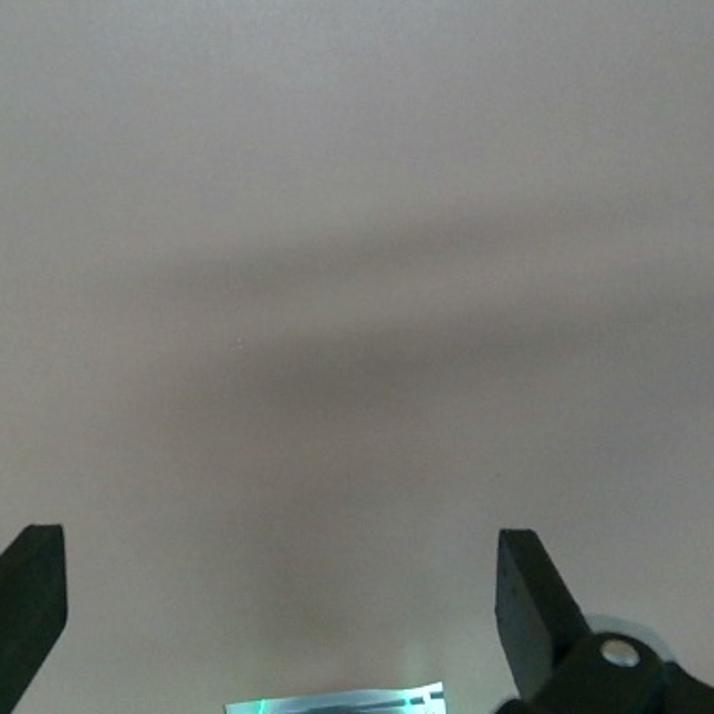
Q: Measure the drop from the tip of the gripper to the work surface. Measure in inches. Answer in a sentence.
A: I'd estimate 15 inches.
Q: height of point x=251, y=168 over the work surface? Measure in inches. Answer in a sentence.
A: It's 0 inches up.
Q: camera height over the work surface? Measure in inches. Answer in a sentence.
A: The camera is at 21 inches.
